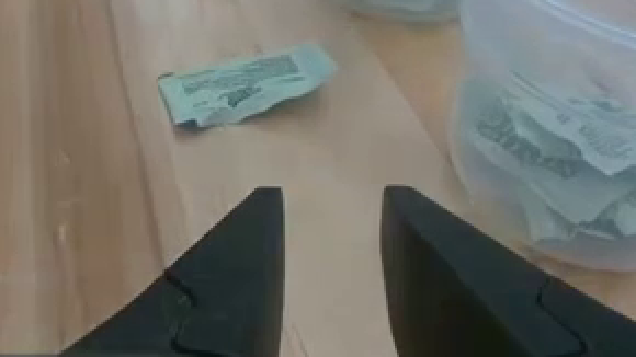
Question: Estimate the actual length of the small crinkly green-and-white packet at column 222, row 95. Report lengths in centimetres. No need to be exact. Number only.
Answer: 7

